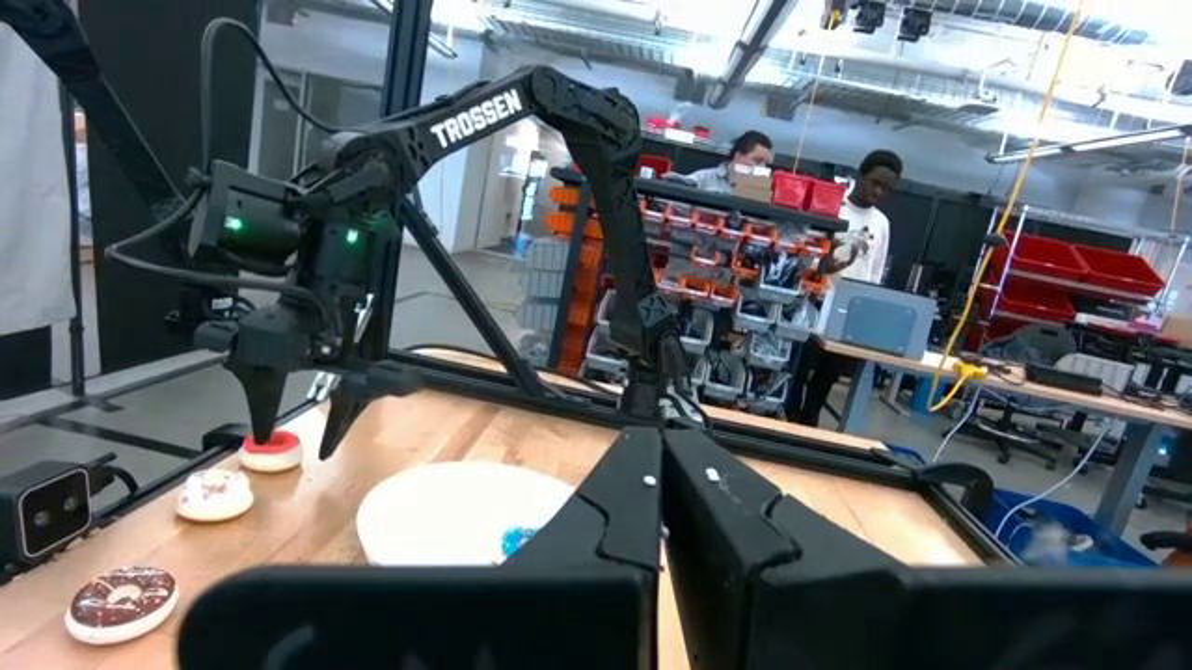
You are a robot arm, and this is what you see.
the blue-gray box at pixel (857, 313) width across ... 215 mm
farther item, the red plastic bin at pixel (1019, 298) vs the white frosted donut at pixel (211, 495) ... the red plastic bin
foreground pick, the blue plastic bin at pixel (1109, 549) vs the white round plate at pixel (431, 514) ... the white round plate
